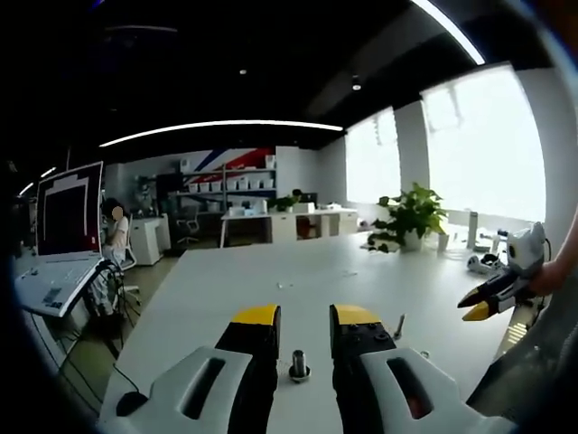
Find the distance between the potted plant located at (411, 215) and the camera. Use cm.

approx. 82.6 cm

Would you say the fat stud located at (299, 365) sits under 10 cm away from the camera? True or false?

false

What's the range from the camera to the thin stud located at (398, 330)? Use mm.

approx. 308 mm

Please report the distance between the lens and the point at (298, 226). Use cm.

approx. 406.8 cm

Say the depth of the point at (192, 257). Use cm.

approx. 86.6 cm

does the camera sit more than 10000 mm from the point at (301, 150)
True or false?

false

